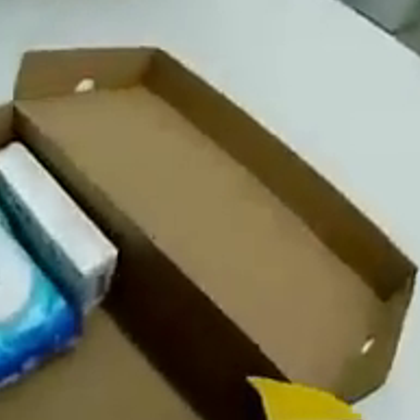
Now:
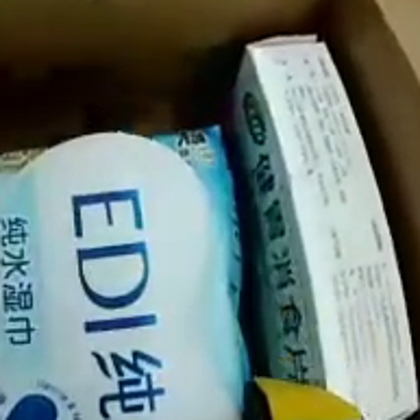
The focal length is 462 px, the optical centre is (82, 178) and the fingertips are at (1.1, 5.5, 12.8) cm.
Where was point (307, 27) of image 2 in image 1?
[11, 138]
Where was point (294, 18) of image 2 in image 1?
[5, 137]
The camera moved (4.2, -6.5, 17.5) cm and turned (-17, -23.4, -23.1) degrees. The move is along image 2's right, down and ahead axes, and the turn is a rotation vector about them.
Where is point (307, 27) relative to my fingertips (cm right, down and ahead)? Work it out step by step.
In image 1: (11, 138)
Lens distortion: too large to triangulate
Depth by eye ≈ 13.8 cm
Right of the camera ≈ 7.7 cm
Down from the camera ≈ -5.2 cm
From the fingertips = (right, down, depth) - fingertips = (7.7, -5.2, 13.8) - (1.1, 5.5, 12.8) = (6.6, -10.7, 1.0) cm
Between the fingers? no
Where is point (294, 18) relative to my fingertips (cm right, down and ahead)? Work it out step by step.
In image 1: (5, 137)
Lens distortion: too large to triangulate
Depth by eye ≈ 13.4 cm
Right of the camera ≈ 7.0 cm
Down from the camera ≈ -5.3 cm
From the fingertips = (right, down, depth) - fingertips = (7.0, -5.3, 13.4) - (1.1, 5.5, 12.8) = (5.9, -10.8, 0.6) cm
Between the fingers? no
